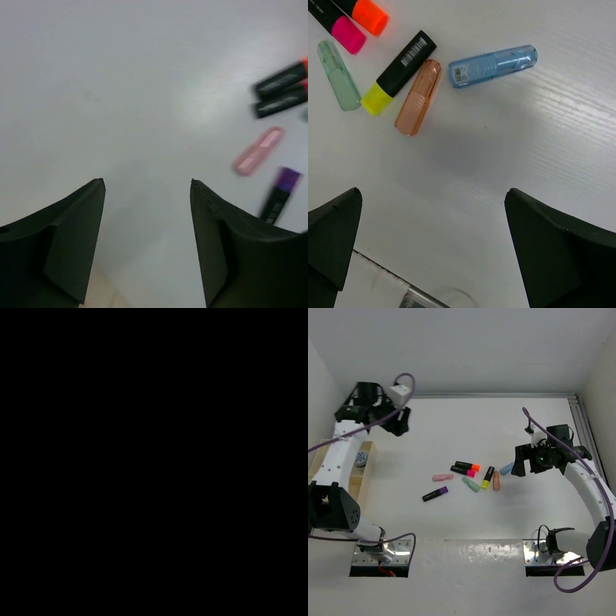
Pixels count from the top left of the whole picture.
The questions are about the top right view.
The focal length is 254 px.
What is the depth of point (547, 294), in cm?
9.5
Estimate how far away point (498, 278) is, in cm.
30.4
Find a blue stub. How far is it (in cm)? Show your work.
Pixel: (493, 66)
Edges: (448, 77), (537, 55)
Size in the image = sqrt((537 - 448)**2 + (77 - 55)**2) = 92 px
Real size ~ 8.5 cm
Distance = focal length * real size / size in the image = 254 * 8.5 / 92 = 23.5 cm
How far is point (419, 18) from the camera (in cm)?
26.1
